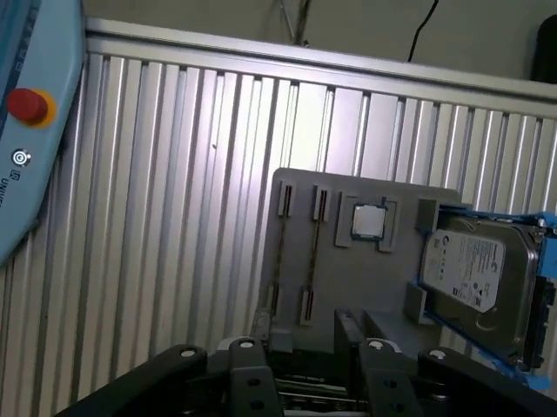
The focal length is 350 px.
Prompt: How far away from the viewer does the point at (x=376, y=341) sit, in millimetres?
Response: 116

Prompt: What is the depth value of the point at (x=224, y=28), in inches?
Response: 43.9

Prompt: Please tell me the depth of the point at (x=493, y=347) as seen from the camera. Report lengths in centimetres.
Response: 25.5

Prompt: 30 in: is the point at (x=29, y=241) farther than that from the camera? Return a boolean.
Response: False

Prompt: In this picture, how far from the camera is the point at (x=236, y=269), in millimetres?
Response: 376

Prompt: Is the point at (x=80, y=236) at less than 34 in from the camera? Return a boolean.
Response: True

